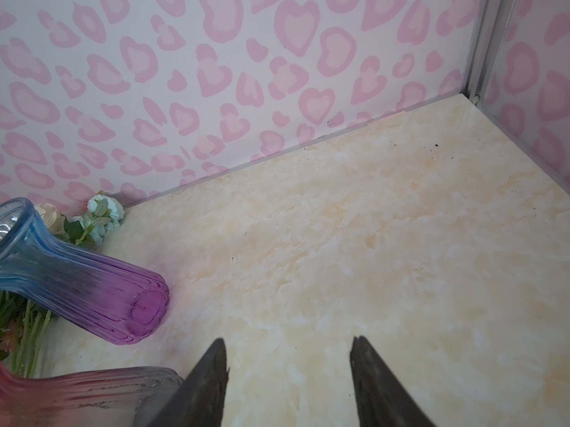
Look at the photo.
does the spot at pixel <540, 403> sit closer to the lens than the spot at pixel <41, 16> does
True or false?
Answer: True.
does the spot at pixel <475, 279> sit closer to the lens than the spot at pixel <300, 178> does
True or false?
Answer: True.
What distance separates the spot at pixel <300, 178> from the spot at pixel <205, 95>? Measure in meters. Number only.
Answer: 0.233
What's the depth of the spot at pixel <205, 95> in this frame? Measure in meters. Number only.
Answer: 0.458
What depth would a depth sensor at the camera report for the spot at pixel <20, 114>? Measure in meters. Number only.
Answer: 0.457
